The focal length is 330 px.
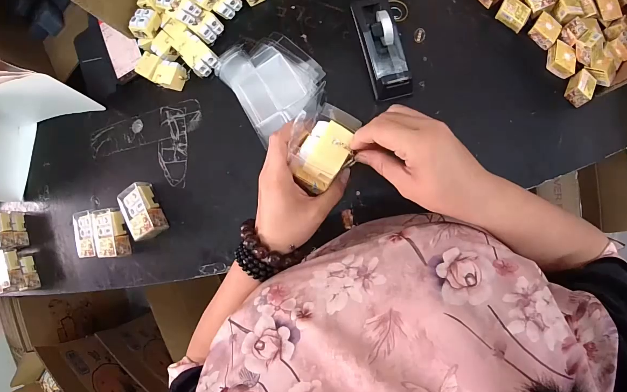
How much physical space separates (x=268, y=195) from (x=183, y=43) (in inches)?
13.80

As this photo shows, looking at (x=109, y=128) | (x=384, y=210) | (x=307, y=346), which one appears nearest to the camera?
(x=307, y=346)

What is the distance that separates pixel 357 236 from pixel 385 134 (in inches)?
7.06

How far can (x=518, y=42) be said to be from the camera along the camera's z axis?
44.5cm

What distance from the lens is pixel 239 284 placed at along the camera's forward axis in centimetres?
34.8

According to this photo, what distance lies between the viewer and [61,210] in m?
0.57

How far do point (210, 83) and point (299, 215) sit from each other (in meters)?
0.33

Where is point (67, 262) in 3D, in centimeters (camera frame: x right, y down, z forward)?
(-53.6, 16.1, 56.8)

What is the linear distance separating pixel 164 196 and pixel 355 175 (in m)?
0.33

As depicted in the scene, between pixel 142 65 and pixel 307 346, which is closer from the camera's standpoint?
pixel 307 346

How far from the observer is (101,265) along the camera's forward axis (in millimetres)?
550

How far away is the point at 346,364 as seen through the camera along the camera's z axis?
0.706 feet

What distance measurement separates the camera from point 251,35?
1.690 feet

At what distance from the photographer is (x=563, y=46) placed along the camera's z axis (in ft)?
1.33

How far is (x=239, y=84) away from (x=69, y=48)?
1.609 ft

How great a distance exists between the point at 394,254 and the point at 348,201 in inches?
8.69

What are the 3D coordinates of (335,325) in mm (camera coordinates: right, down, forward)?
(17, 101, 244)

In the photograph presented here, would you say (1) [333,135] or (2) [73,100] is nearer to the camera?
(1) [333,135]

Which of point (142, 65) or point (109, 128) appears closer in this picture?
point (142, 65)

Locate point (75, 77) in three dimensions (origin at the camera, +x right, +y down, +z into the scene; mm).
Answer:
(-619, -292, 650)

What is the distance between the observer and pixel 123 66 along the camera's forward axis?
535 millimetres

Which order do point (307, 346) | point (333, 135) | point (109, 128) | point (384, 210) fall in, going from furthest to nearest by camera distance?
point (109, 128) > point (384, 210) > point (333, 135) > point (307, 346)

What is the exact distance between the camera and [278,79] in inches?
19.51
